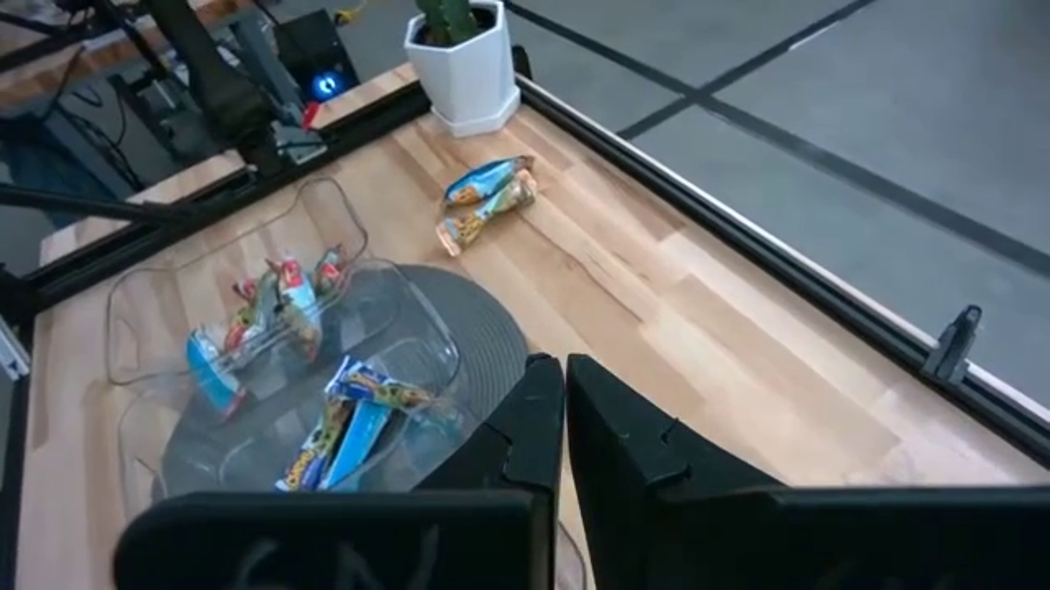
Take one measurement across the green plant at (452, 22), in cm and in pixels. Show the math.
Real size ≈ 6.3 cm
Opposite edges: (427, 22), (476, 22)
Size in the image = 476 − 427 = 49 px
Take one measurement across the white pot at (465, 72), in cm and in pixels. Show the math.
Real size ≈ 12.6 cm
Opposite edges: (418, 78), (510, 61)
Size in the image = √((510 − 418)² + (78 − 61)²) = 94 px
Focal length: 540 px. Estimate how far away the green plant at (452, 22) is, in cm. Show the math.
Depth = focal length × real size / size in the image = 540 × 6.3 / 49 = 69.4 cm
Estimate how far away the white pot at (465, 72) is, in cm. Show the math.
Depth = focal length × real size / size in the image = 540 × 12.6 / 94 = 72.4 cm
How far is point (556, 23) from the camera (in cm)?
280.4
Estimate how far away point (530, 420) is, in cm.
7.6
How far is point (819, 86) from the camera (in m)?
2.042
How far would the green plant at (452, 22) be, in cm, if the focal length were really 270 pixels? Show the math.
Depth = focal length × real size / size in the image = 270 × 6.3 / 49 = 34.7 cm
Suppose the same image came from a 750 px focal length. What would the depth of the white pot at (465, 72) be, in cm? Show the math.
Depth = focal length × real size / size in the image = 750 × 12.6 / 94 = 100.5 cm
